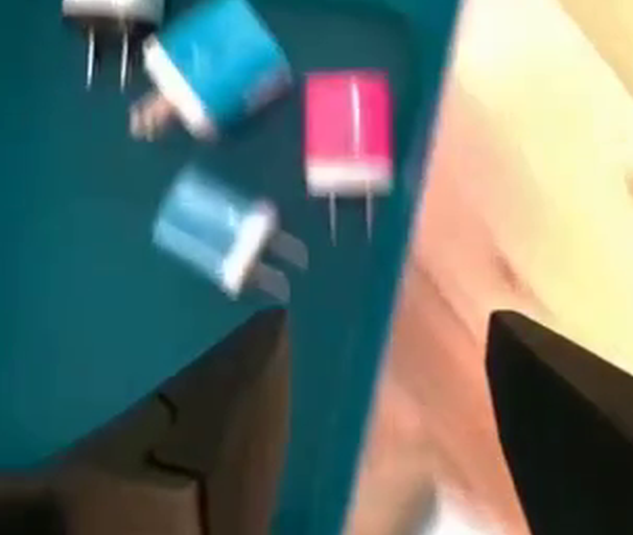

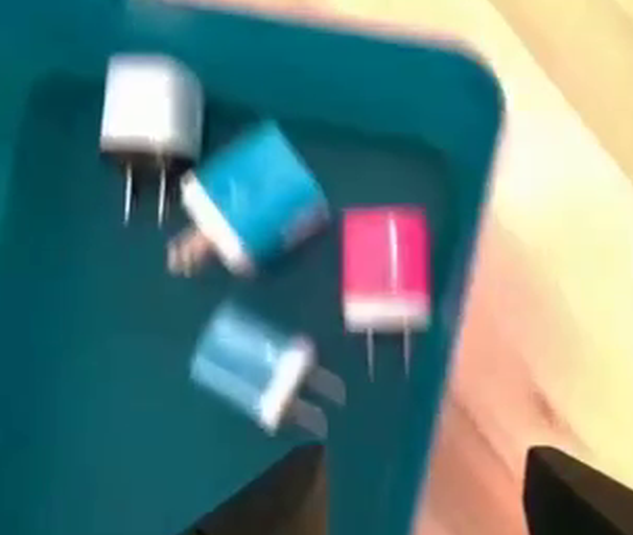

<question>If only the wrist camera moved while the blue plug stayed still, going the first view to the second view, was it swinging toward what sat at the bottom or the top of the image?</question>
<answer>the top</answer>
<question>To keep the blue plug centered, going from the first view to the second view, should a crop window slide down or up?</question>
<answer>down</answer>
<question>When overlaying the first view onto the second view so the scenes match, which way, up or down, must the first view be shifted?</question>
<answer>down</answer>
